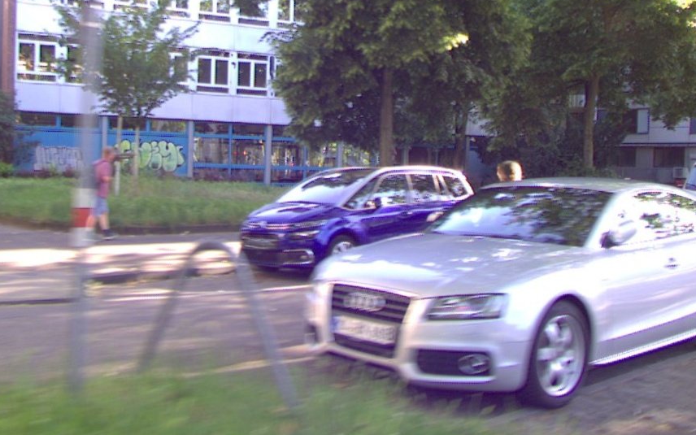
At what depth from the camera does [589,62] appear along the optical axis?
2900cm

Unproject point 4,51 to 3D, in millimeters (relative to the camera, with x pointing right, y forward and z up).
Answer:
(-16686, 37575, 7737)

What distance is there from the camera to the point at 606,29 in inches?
1146

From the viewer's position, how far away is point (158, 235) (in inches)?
597

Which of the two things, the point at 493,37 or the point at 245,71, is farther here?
the point at 245,71

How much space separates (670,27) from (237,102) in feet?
71.5

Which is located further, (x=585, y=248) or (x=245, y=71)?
(x=245, y=71)

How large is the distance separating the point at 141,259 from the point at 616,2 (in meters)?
24.3

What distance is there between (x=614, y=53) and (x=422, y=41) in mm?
12806

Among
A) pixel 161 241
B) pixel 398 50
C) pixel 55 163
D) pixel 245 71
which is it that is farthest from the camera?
pixel 245 71

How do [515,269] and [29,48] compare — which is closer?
[515,269]

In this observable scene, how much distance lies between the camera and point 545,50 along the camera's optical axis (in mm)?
30090

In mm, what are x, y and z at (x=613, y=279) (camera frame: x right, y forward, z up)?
(1706, 5446, -377)

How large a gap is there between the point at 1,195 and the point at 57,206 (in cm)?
329

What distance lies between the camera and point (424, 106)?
26.5m

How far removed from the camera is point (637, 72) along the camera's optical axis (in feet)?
110

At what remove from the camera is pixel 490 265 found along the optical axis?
503 centimetres

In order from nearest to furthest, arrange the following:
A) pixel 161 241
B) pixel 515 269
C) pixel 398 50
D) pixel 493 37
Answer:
1. pixel 515 269
2. pixel 161 241
3. pixel 398 50
4. pixel 493 37

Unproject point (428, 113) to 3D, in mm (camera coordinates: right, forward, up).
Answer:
(2622, 26772, 3304)

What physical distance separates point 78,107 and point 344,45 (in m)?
22.4

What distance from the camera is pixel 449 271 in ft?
16.2

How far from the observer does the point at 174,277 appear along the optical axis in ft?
38.2

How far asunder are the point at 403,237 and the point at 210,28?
38.2 meters
